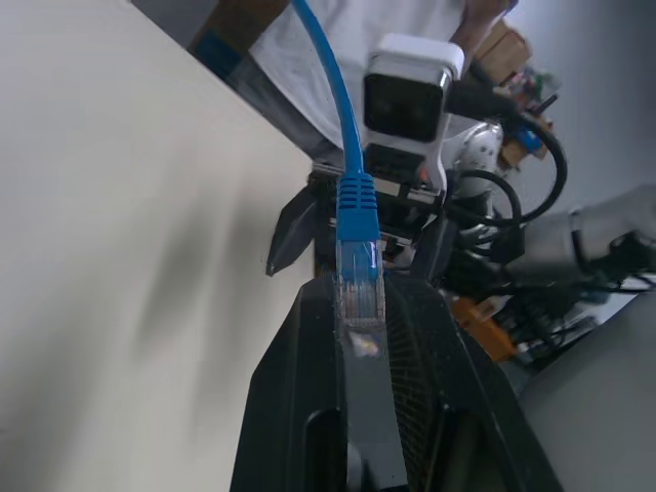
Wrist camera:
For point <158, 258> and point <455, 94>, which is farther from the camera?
point <158, 258>
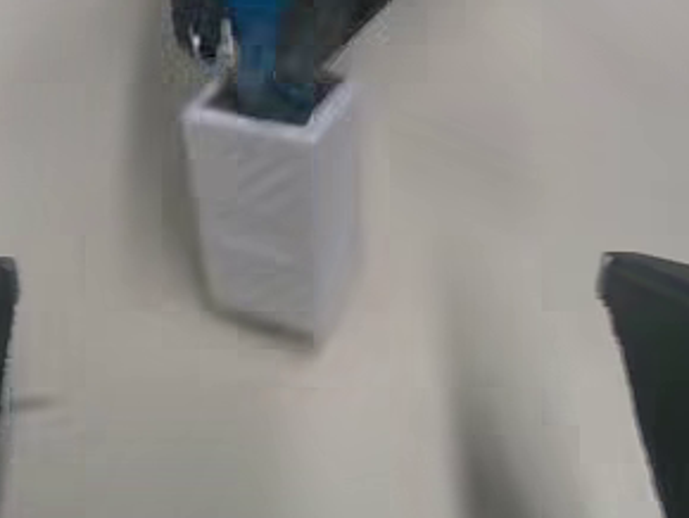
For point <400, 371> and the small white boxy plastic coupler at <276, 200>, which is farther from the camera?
point <400, 371>
